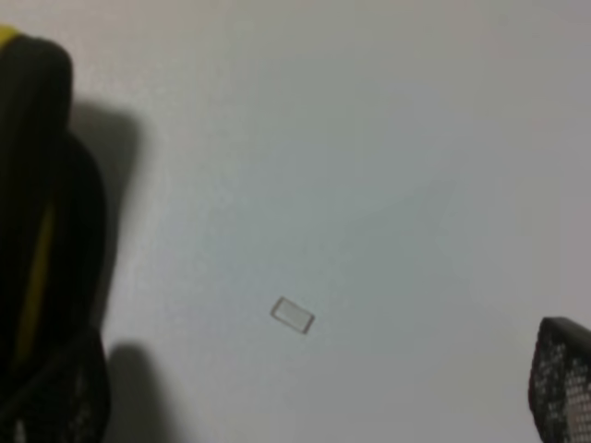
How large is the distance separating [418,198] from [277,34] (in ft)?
0.192

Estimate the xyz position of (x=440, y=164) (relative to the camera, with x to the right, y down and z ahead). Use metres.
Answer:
(0.036, -0.015, 0.143)

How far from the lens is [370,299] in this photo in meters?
0.132

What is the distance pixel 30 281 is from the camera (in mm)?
118

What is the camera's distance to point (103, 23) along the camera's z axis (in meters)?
0.150

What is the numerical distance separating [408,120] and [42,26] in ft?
0.325

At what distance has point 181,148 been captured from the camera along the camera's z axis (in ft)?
0.465

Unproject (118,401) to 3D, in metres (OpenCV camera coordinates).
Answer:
(-0.039, 0.039, 0.125)

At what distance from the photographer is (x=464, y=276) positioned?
135 mm

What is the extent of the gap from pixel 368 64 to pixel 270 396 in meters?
0.088

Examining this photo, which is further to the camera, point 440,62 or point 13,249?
point 440,62

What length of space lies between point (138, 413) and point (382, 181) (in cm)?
7.8

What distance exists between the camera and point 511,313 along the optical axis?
0.436 feet

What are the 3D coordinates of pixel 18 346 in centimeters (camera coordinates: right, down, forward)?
(-5.7, 2.5, 11.5)

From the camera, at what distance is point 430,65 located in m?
0.151

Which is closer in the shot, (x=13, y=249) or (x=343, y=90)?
(x=13, y=249)

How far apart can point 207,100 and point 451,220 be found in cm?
6.9

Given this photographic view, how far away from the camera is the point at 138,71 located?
0.146 meters

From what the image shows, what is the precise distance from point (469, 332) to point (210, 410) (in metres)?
0.062

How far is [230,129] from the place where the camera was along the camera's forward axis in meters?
0.144
